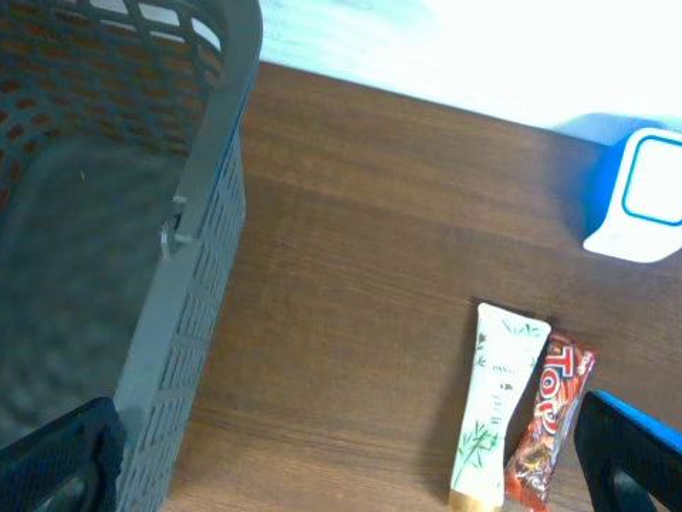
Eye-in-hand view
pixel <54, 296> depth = 462 mm
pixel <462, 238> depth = 527 mm
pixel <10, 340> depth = 449 mm
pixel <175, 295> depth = 225 mm
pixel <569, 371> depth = 462 mm
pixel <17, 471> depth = 70 mm
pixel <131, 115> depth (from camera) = 444 mm
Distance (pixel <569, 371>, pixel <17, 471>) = 490 mm
